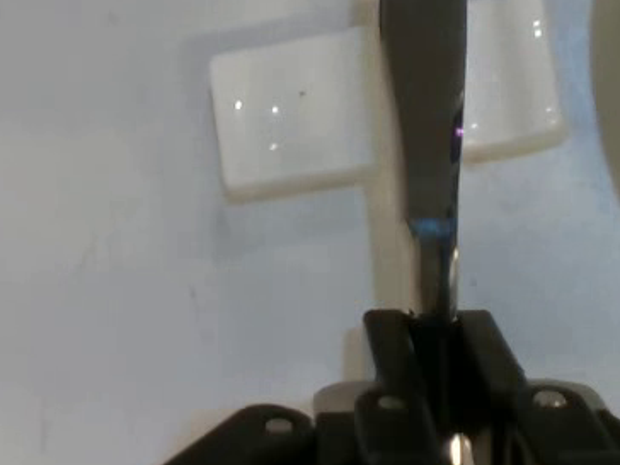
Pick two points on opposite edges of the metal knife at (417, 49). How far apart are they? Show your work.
Actual size ~ 1.3 cm
Edge pixels: (382, 49), (465, 49)
Size in pixels = 465 - 382 = 83 px
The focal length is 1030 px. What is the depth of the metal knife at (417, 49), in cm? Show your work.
Distance = focal length * actual size / size in pixels = 1030 * 1.3 / 83 = 16.1 cm
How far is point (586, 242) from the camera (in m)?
0.221
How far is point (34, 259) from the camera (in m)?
0.254
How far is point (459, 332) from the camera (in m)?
0.170
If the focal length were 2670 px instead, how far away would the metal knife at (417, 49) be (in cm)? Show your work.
Distance = focal length * actual size / size in pixels = 2670 * 1.3 / 83 = 41.8 cm
